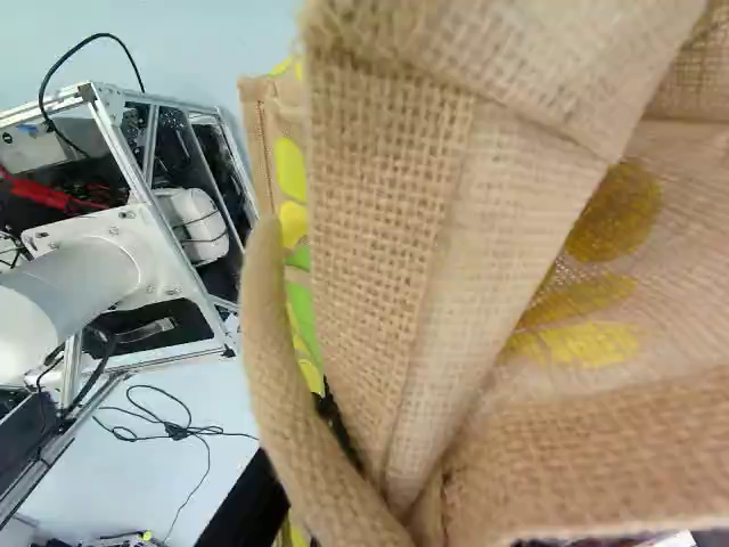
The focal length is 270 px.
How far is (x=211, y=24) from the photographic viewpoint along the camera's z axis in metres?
0.762

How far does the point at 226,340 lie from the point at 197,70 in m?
0.819

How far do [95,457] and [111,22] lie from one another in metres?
2.123

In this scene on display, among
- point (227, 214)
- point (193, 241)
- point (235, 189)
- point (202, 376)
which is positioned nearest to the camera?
point (193, 241)

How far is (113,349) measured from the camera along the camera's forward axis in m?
0.600

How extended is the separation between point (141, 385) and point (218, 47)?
149.1cm

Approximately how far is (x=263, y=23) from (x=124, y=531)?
126.48 inches

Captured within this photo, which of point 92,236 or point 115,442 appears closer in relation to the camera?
point 92,236

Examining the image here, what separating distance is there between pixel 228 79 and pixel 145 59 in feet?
0.781

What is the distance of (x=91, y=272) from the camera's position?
0.427 meters

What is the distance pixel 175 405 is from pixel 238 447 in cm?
44.1

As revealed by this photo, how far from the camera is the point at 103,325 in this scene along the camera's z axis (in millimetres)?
582

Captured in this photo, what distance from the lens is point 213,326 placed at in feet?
1.959

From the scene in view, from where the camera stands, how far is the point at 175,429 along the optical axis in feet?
4.883

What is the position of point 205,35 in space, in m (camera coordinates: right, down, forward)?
(-0.490, -0.720, 0.774)

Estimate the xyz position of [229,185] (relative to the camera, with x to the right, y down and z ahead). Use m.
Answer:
(-0.470, -0.320, 0.884)

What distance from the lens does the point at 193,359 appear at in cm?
63.0

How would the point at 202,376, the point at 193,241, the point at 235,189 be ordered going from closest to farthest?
1. the point at 193,241
2. the point at 235,189
3. the point at 202,376

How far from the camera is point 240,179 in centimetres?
90.4

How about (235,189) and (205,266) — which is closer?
(205,266)

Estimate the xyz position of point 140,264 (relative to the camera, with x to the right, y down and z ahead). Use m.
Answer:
(-0.430, -0.035, 0.499)

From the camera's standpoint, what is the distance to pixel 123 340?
607mm
